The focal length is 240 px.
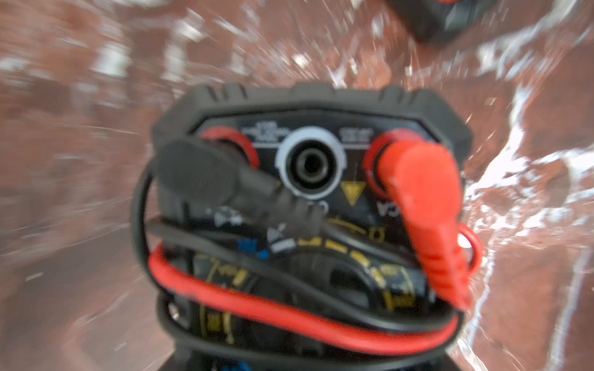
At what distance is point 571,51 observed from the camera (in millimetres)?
141

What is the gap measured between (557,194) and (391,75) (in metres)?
0.130

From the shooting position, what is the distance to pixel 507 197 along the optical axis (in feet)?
0.479

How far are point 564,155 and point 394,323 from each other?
182 millimetres

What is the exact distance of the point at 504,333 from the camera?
14.9 cm

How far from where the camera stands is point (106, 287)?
0.531 ft

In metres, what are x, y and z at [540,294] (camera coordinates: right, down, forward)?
(0.162, 0.068, 0.147)

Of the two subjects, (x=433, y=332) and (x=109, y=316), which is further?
(x=109, y=316)

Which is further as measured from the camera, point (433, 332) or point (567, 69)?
point (567, 69)

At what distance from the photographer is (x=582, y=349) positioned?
147mm

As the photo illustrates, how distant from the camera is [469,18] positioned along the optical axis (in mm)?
117

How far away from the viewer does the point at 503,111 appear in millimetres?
144

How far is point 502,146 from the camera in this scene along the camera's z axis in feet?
0.476

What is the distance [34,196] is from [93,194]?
3.9 centimetres

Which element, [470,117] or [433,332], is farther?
[470,117]

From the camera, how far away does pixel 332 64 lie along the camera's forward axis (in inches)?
5.85

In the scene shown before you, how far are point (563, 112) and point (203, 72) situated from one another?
0.230 meters

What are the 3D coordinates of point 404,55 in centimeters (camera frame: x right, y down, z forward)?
(6.8, -7.6, 14.6)

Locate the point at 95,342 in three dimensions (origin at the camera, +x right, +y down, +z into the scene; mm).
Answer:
(-136, 99, 164)

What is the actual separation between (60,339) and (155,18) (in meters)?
0.208
